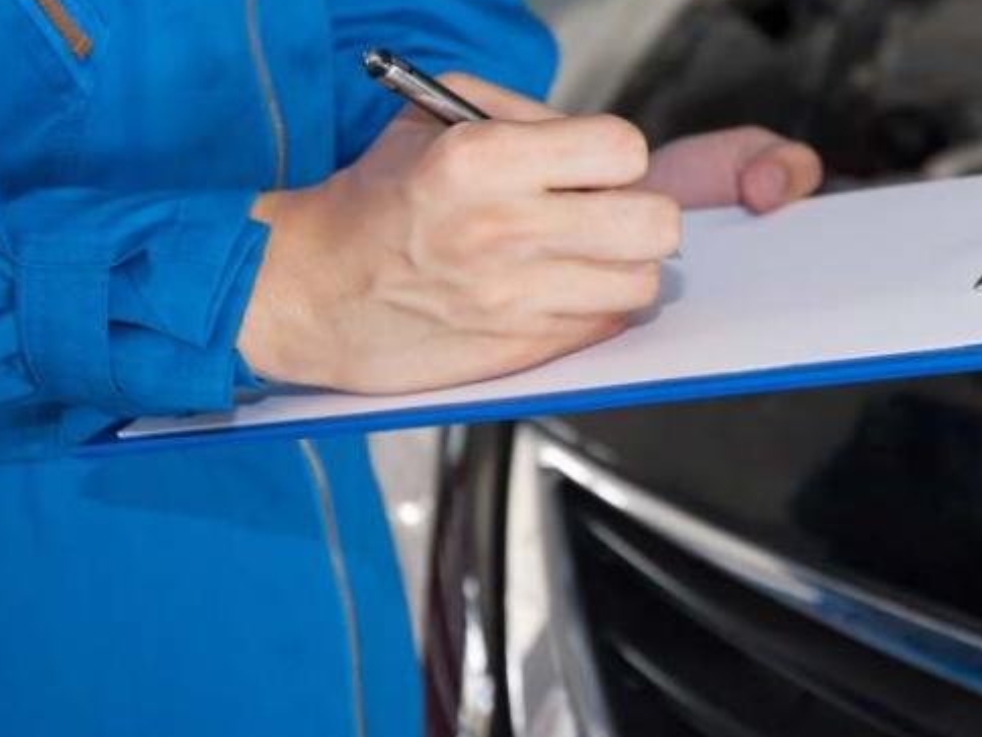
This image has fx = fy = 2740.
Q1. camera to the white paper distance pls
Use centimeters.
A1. 77.1 centimetres

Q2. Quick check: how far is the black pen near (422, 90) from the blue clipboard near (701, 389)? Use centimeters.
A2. 11.7 centimetres

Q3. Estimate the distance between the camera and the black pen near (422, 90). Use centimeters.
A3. 73.3 centimetres

